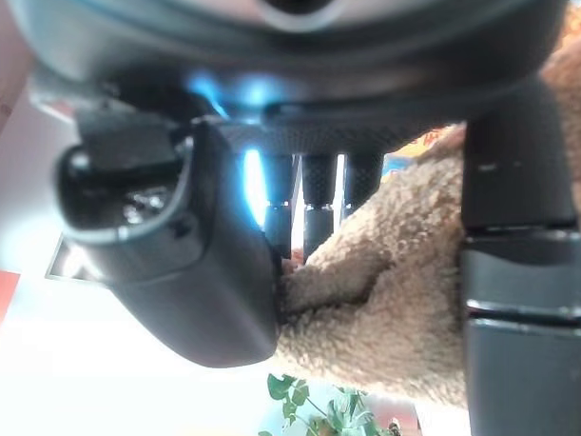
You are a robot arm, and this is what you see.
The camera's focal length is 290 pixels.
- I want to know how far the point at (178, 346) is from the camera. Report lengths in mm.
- 77 mm
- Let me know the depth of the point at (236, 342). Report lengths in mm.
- 79 mm
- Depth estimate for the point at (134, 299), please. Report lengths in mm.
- 64 mm
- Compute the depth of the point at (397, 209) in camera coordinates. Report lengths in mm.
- 78 mm
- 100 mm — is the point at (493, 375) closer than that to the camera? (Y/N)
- Y
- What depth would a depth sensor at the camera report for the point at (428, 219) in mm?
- 73 mm
